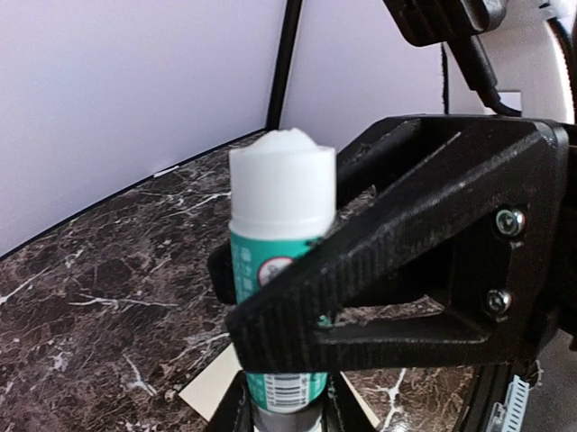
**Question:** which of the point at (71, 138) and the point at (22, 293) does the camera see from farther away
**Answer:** the point at (71, 138)

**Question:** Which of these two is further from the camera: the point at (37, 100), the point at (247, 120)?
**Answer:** the point at (247, 120)

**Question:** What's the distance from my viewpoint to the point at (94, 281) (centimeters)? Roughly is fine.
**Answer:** about 41 centimeters

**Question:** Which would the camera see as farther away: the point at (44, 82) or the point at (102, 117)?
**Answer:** the point at (102, 117)

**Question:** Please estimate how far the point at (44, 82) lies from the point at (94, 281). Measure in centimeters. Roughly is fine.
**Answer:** about 33 centimeters

